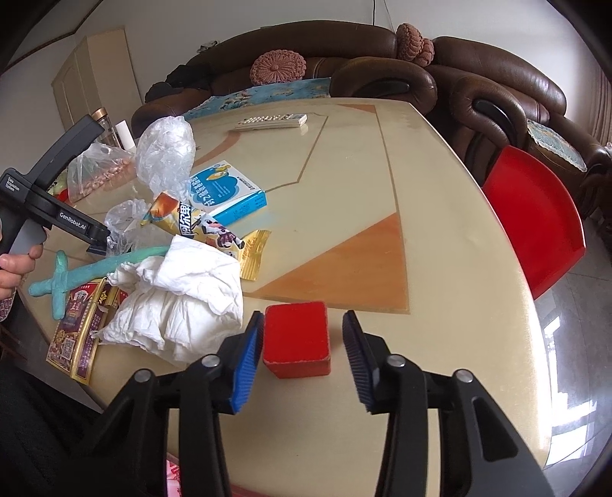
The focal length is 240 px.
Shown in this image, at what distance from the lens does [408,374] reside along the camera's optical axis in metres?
0.067

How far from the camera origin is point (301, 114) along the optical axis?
38.6cm

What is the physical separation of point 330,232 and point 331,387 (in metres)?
0.116

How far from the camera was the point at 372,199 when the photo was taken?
0.685 feet

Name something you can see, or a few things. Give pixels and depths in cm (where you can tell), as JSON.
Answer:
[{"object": "remote", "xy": [272, 121], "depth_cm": 38.2}, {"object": "teal toy sword", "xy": [96, 267]}, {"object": "red block", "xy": [297, 338], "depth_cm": 9.7}, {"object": "red chair", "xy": [536, 221]}, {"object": "snack wrapper", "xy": [203, 225], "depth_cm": 15.8}, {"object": "clear plastic bag", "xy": [166, 152]}]

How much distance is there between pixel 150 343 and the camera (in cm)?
10.8

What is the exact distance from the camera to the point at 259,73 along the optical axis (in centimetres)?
113.9

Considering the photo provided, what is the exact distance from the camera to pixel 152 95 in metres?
1.063

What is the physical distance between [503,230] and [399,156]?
0.164 meters

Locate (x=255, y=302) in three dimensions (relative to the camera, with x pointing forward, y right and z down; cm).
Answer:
(14.9, -3.1, 2.9)

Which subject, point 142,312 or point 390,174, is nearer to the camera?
point 142,312

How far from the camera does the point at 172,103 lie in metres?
1.104

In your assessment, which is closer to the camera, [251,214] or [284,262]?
[284,262]

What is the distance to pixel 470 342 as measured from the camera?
4.32 inches

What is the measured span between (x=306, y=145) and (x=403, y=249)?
0.750ft

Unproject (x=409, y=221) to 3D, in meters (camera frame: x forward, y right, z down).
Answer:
(0.184, 0.090, -0.031)

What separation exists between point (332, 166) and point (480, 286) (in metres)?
0.202

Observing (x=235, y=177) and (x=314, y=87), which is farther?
(x=314, y=87)
